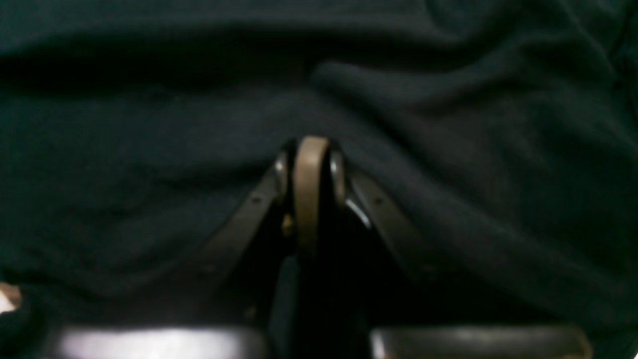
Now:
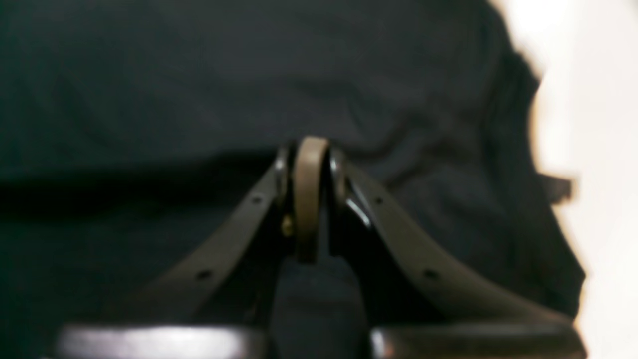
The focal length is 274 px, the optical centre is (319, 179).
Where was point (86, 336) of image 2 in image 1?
on the gripper
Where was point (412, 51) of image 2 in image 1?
out of view
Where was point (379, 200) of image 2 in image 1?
on the gripper
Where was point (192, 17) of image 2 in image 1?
out of view
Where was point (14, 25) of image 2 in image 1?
out of view
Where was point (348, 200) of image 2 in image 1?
on the gripper
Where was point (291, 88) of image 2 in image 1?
out of view
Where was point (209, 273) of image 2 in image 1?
on the gripper
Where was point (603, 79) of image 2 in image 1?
out of view
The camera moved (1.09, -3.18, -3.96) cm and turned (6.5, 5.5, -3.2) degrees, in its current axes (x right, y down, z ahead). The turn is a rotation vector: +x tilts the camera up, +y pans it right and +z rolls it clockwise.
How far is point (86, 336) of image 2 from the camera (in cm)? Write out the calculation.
Same point in image 1: it moves with the camera, so can't triangulate
Estimated depth ≈ 3.6 cm
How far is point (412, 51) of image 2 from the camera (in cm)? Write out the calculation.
Same point in image 1: out of view, so can't triangulate
Estimated depth ≈ 22.4 cm
